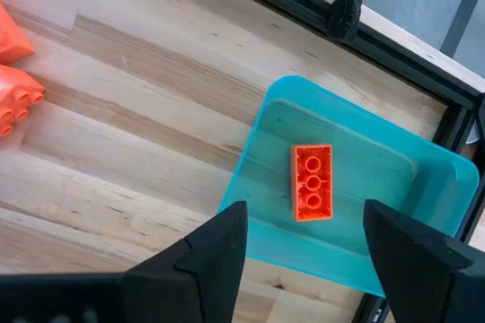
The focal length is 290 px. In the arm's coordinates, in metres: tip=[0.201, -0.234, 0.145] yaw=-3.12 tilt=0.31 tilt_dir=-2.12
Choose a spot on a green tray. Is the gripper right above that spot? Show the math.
Green tray: pixel (268, 161)
Spot straight below the gripper: (263, 164)
Offset right in the picture ≈ 0.004 m
Offset up in the picture ≈ 0.003 m
Picture right, in the arm's axes = (cos(yaw), sin(yaw)) = (cos(-3.12), sin(-3.12)) = (-1.000, -0.022)
Picture up, in the arm's axes = (-sin(yaw), cos(yaw)) = (0.022, -1.000)
Move = offset right × picture right + offset up × picture up = 0.004 × (-1.000, -0.022) + 0.003 × (0.022, -1.000) = (-0.004, -0.003) m
New position = tip + move = (0.201, -0.234) + (-0.004, -0.003) = (0.197, -0.237) m
Distance to move = √((-0.004)² + (-0.003)²) = 0.005 m
Lined up (within 0.02 m)? 0.005 < 0.02, so yes
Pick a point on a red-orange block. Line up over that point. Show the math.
Red-orange block: pixel (312, 182)
Spot straight below the gripper: (263, 164)
Offset right in the picture ≈ 0.041 m
Offset up in the picture ≈ -0.015 m
Picture right, in the arm's axes = (cos(yaw), sin(yaw)) = (cos(-3.12), sin(-3.12)) = (-1.000, -0.022)
Picture up, in the arm's axes = (-sin(yaw), cos(yaw)) = (0.022, -1.000)
Move = offset right × picture right + offset up × picture up = 0.041 × (-1.000, -0.022) + (-0.015) × (0.022, -1.000) = (-0.041, 0.014) m
New position = tip + move = (0.201, -0.234) + (-0.041, 0.014) = (0.160, -0.220) m
Distance to move = √((-0.041)² + 0.014²) = 0.043 m
Lined up before moving (within 0.02 m)? 0.043 ≥ 0.02, so no
